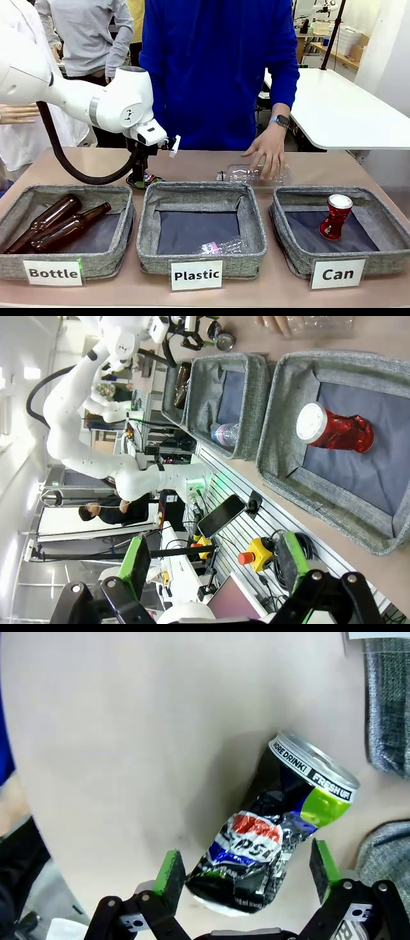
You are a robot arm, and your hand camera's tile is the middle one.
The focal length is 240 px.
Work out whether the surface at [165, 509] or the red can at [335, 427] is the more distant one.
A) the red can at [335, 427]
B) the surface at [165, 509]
B
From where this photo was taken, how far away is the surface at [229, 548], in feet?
3 ft
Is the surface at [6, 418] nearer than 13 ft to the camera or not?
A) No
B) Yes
B
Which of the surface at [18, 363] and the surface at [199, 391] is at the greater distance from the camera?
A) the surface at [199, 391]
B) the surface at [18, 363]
B
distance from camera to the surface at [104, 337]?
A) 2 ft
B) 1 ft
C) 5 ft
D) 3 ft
A
